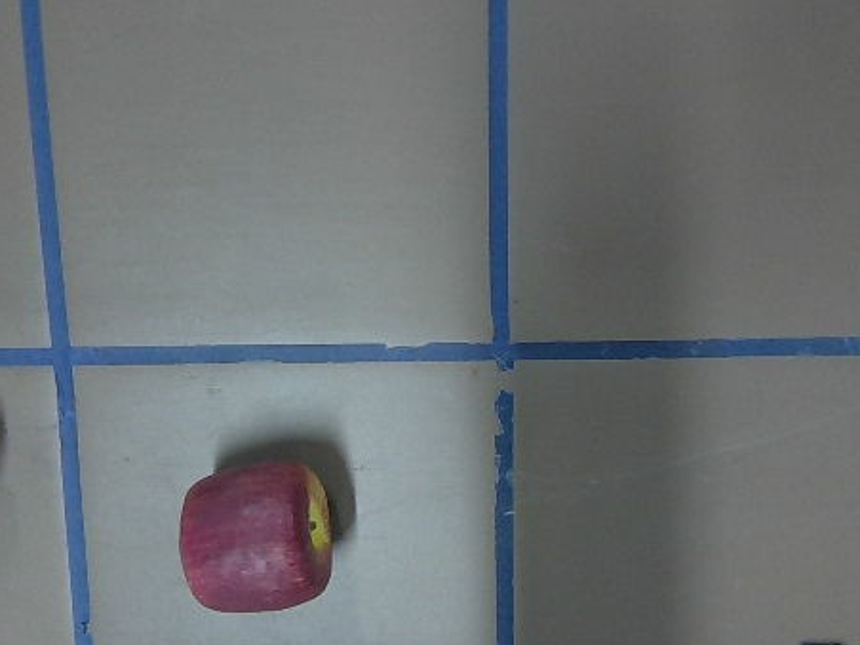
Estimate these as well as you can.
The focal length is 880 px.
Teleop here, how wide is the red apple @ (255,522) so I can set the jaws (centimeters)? 7.2
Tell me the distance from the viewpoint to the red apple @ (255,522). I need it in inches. 16.8
